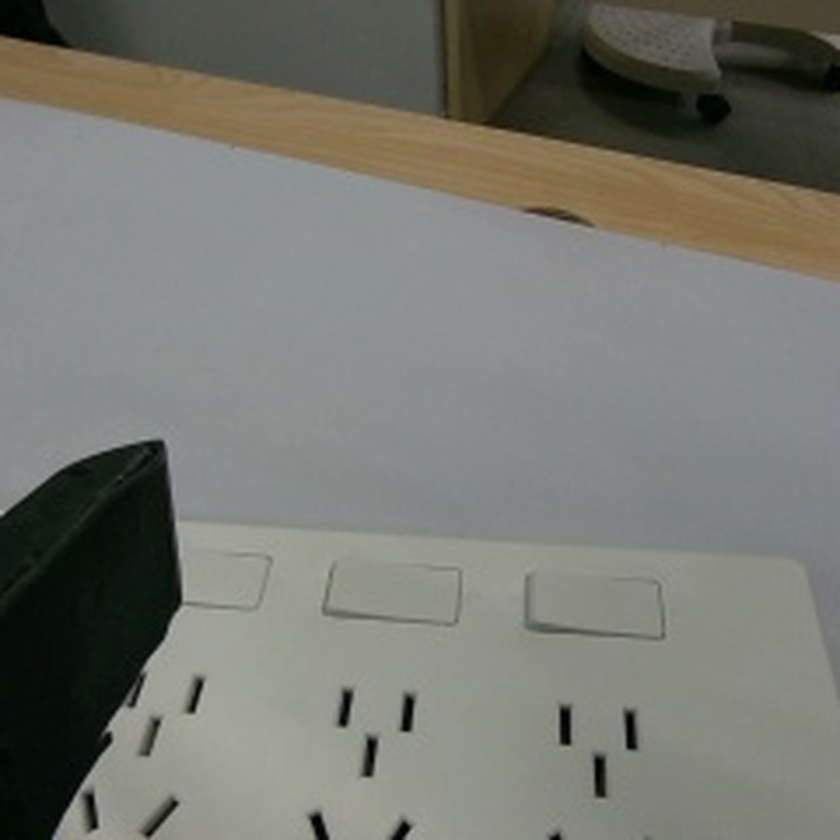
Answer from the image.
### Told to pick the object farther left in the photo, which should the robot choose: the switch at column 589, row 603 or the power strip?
the power strip

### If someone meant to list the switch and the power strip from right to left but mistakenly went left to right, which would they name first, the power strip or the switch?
the power strip

